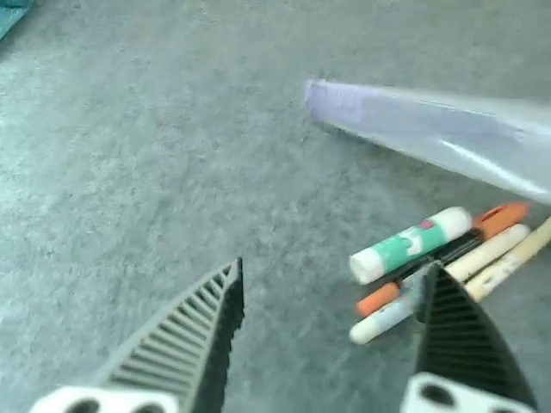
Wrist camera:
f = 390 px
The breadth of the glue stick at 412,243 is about two centimetres.
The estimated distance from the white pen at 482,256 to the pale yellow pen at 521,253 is three centimetres.
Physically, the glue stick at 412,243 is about nine centimetres in length.
